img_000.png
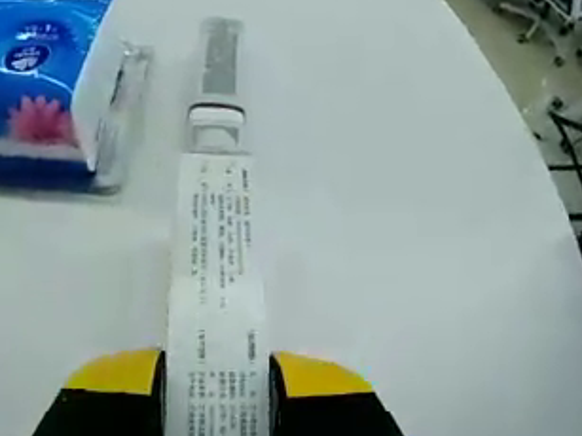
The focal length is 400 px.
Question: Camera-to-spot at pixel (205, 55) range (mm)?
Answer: 202 mm

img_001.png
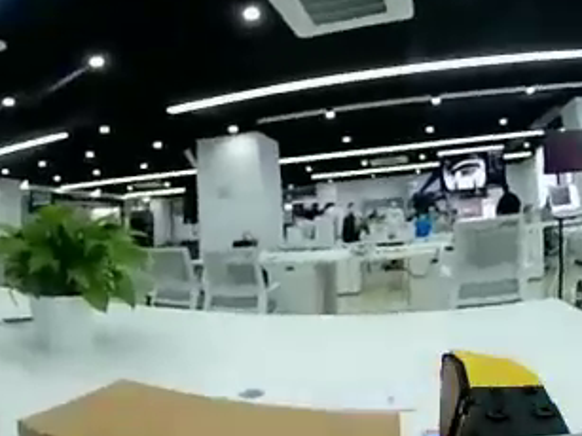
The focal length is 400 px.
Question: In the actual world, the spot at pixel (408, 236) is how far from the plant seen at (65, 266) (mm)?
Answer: 5279 mm

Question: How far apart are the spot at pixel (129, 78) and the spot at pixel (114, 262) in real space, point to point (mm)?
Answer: 3359 mm

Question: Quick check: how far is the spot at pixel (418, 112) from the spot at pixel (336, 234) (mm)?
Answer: 2157 mm

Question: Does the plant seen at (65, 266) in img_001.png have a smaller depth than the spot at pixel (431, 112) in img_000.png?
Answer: no

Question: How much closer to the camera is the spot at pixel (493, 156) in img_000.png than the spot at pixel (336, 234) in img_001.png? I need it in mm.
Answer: 5623 mm

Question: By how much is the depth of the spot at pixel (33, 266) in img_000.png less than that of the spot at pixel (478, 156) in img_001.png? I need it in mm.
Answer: 2995 mm

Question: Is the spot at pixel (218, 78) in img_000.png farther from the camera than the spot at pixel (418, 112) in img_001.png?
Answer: no

